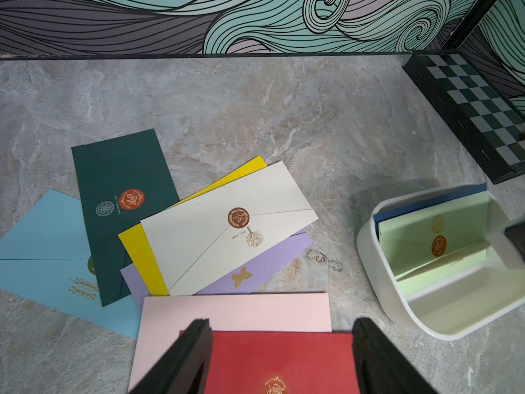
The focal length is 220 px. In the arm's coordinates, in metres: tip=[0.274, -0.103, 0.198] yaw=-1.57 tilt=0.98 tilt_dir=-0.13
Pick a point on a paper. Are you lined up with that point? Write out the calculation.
Paper: pixel (131, 276)
Spot straight below the gripper: (252, 329)
Error right in the image ≈ -0.147 m
Error up in the image ≈ 0.054 m
Image right, in the arm's axes = (cos(yaw), sin(yaw)) = (cos(-1.57), sin(-1.57)) = (0.001, -1.000)
Image up, in the arm's axes = (-sin(yaw), cos(yaw)) = (1.000, 0.001)
Move = error right × image right + error up × image up = -0.147 × (0.001, -1.000) + 0.054 × (1.000, 0.001) = (0.054, 0.147) m
Target = tip + move = (0.274, -0.103) + (0.054, 0.147) = (0.328, 0.044) m
Distance to move = √(0.054² + 0.147²) = 0.157 m
Lined up (within 0.02 m)? 0.157 ≥ 0.02, so no
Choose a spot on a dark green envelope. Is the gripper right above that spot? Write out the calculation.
Dark green envelope: pixel (125, 180)
Spot straight below the gripper: (252, 329)
Error right in the image ≈ -0.188 m
Error up in the image ≈ 0.173 m
Image right, in the arm's axes = (cos(yaw), sin(yaw)) = (cos(-1.57), sin(-1.57)) = (0.001, -1.000)
Image up, in the arm's axes = (-sin(yaw), cos(yaw)) = (1.000, 0.001)
Move = error right × image right + error up × image up = -0.188 × (0.001, -1.000) + 0.173 × (1.000, 0.001) = (0.173, 0.188) m
Target = tip + move = (0.274, -0.103) + (0.173, 0.188) = (0.447, 0.085) m
Distance to move = √(0.173² + 0.188²) = 0.255 m
Lined up (within 0.02 m)? 0.255 ≥ 0.02, so no
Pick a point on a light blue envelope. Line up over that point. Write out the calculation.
Light blue envelope: pixel (34, 265)
Spot straight below the gripper: (252, 329)
Error right in the image ≈ -0.250 m
Error up in the image ≈ 0.062 m
Image right, in the arm's axes = (cos(yaw), sin(yaw)) = (cos(-1.57), sin(-1.57)) = (0.001, -1.000)
Image up, in the arm's axes = (-sin(yaw), cos(yaw)) = (1.000, 0.001)
Move = error right × image right + error up × image up = -0.250 × (0.001, -1.000) + 0.062 × (1.000, 0.001) = (0.062, 0.250) m
Target = tip + move = (0.274, -0.103) + (0.062, 0.250) = (0.336, 0.147) m
Distance to move = √(0.062² + 0.250²) = 0.258 m
Lined up before the move (within 0.02 m)? 0.258 ≥ 0.02, so no
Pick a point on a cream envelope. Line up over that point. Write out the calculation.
Cream envelope: pixel (205, 236)
Spot straight below the gripper: (252, 329)
Error right in the image ≈ -0.069 m
Error up in the image ≈ 0.104 m
Image right, in the arm's axes = (cos(yaw), sin(yaw)) = (cos(-1.57), sin(-1.57)) = (0.001, -1.000)
Image up, in the arm's axes = (-sin(yaw), cos(yaw)) = (1.000, 0.001)
Move = error right × image right + error up × image up = -0.069 × (0.001, -1.000) + 0.104 × (1.000, 0.001) = (0.104, 0.069) m
Target = tip + move = (0.274, -0.103) + (0.104, 0.069) = (0.378, -0.034) m
Distance to move = √(0.104² + 0.069²) = 0.125 m
Lined up before the move (within 0.02 m)? 0.125 ≥ 0.02, so no
